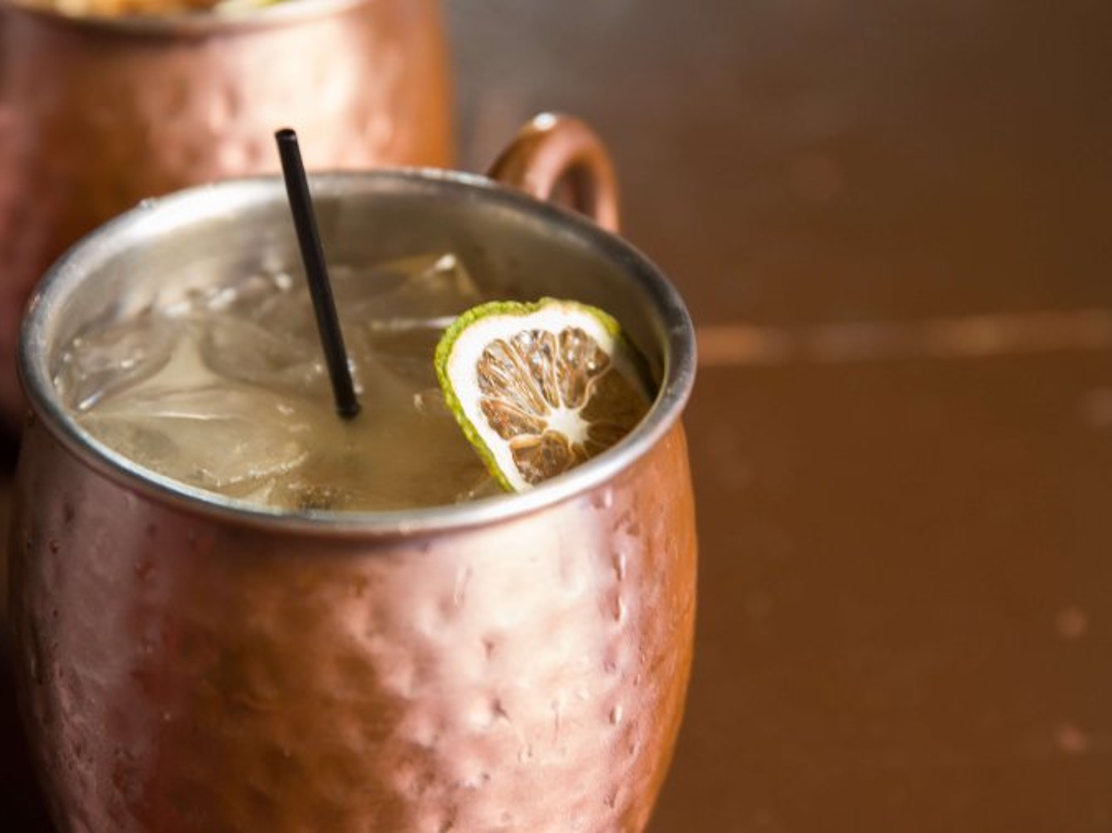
Input: Need to know how long the silver mug rim @ column 349, row 521 is before moving on.
Output: ~3.0 inches
Input: Roughly how far is the black straw @ column 316, row 273 from the silver mug rim @ column 349, row 521 in the actual scene?
Output: ~2.0 inches
Input: width of the black straw @ column 316, row 273?
Output: ~0.1 inches
Input: Please report the distance between the lens and the black straw @ column 316, row 273.
Output: ~13.5 inches
